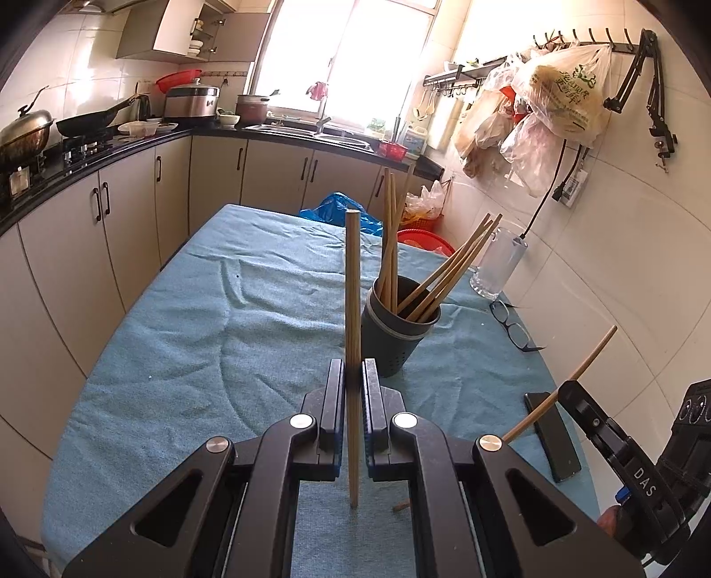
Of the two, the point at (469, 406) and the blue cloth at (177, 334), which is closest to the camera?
the blue cloth at (177, 334)
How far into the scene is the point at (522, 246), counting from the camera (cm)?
around 49.8 centimetres
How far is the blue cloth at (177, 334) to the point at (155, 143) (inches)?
around 44.9 inches
